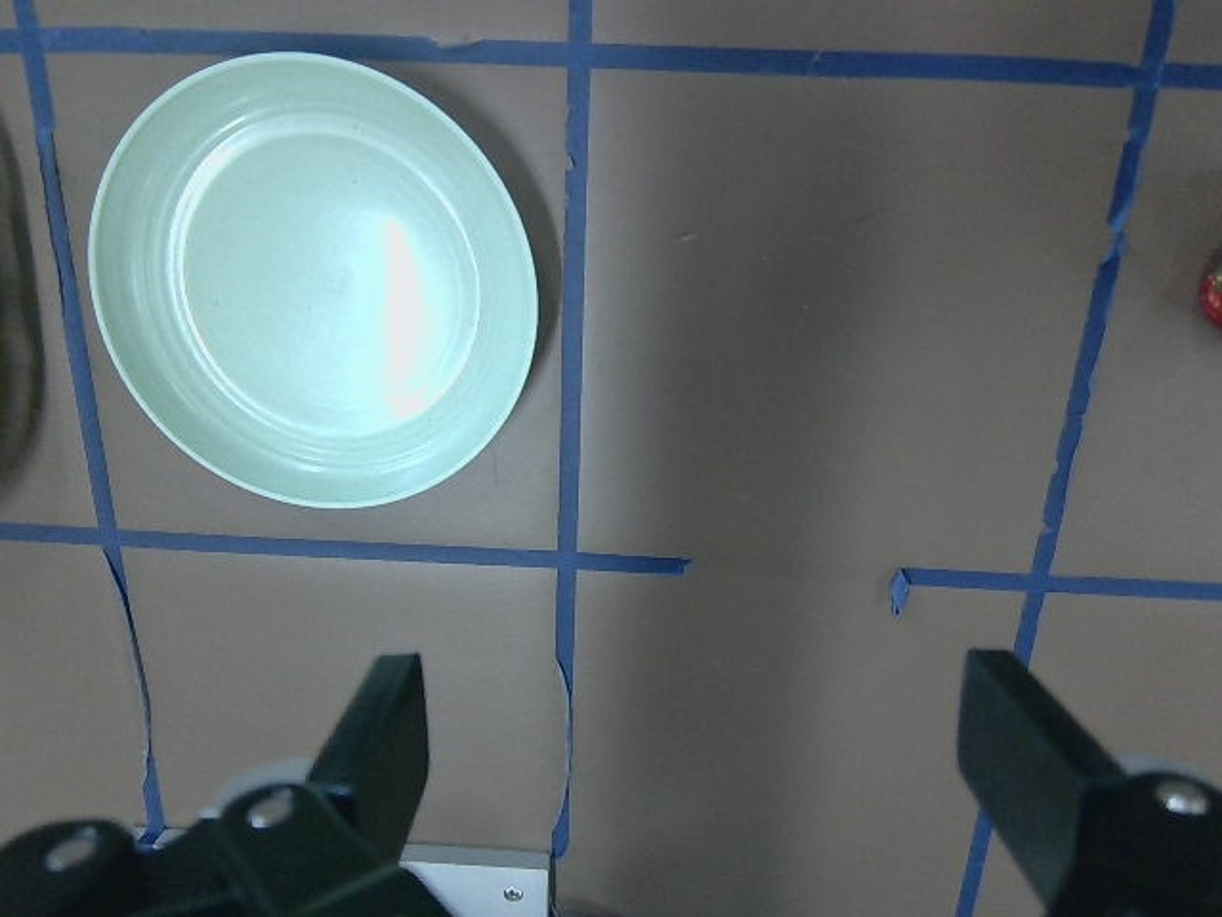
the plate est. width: 7.7 inches
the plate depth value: 15.8 inches
